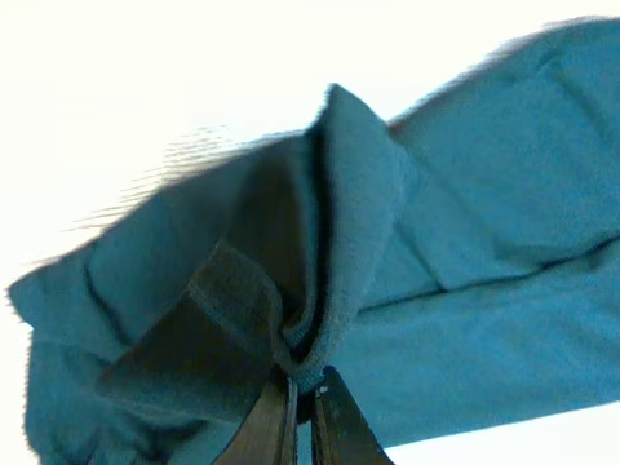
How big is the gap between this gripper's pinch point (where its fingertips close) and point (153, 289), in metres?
0.244

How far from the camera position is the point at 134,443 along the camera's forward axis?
1.023 ft

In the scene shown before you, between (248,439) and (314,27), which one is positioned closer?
(248,439)

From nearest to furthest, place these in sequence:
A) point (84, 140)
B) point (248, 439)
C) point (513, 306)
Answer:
1. point (248, 439)
2. point (84, 140)
3. point (513, 306)

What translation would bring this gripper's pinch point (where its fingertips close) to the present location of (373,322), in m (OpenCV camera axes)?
(0.051, 0.036, 0.232)

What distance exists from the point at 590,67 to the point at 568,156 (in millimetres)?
71

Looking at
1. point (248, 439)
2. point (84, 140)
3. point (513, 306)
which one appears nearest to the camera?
point (248, 439)

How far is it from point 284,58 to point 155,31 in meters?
0.096

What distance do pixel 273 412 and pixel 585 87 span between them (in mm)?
373

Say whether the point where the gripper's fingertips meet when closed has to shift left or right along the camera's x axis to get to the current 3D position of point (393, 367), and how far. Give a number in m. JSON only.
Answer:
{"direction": "right", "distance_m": 0.068}

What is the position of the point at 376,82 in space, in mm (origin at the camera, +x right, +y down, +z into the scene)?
(51, -115, 321)

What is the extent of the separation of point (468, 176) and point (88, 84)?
0.296 m

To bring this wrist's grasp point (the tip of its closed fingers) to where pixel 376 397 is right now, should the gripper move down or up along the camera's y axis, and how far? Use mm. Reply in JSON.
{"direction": "down", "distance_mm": 99}

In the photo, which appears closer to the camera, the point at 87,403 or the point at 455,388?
the point at 87,403

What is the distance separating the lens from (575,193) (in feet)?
1.103

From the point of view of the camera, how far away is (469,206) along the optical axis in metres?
0.333

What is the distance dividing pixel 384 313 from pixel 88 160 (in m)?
0.253

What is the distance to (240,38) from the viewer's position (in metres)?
0.311

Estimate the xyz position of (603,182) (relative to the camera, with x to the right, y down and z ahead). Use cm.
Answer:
(23.7, -4.0, 33.7)

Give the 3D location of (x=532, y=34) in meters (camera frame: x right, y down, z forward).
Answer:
(0.174, -0.155, 0.326)

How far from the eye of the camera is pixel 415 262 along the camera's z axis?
33.1 centimetres

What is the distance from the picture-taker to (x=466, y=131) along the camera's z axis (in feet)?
1.072

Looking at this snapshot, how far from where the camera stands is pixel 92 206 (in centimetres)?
31.4

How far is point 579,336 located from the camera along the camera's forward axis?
344mm

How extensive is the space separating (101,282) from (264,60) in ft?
0.675

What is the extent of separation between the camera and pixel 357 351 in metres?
0.332

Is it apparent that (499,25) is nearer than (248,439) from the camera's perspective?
No
